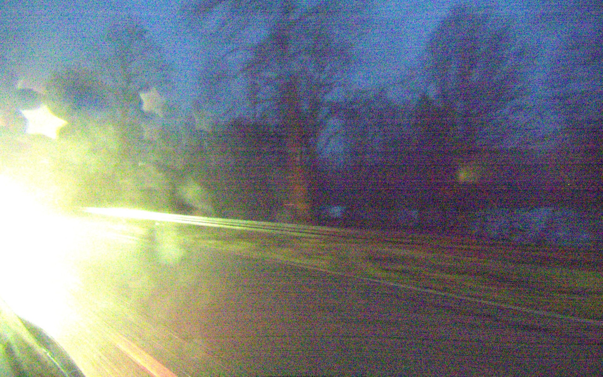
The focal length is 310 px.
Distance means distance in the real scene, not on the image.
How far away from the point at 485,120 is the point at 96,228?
32.0 meters

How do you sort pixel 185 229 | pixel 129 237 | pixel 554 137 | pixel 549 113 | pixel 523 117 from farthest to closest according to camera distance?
pixel 554 137 > pixel 523 117 > pixel 549 113 > pixel 185 229 > pixel 129 237

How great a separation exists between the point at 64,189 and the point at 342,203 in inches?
1868

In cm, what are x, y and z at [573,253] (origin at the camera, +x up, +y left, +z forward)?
(-87, -376, 426)

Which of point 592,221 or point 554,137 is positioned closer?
point 592,221

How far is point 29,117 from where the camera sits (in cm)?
4568

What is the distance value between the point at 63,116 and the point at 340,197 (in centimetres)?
4609

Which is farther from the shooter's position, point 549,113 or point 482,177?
point 482,177

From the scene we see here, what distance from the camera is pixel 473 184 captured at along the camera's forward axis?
123 feet

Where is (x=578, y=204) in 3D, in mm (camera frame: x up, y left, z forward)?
(-1815, -30433, 33839)

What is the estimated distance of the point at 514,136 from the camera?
37384 mm

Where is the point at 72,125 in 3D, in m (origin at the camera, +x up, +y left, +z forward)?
(10.38, 38.71, 54.05)

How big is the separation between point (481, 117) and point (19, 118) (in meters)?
59.6

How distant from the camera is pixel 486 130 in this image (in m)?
30.9

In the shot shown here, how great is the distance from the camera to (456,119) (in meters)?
32.4

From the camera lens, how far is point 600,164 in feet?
75.3

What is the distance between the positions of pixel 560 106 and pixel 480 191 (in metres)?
9.54

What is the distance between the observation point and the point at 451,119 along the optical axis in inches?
1289

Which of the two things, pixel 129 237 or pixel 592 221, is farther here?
pixel 592 221

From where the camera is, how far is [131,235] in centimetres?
1165

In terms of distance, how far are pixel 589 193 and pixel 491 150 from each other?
11624 millimetres

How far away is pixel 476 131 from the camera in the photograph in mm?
31562

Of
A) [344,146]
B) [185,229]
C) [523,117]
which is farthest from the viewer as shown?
[344,146]
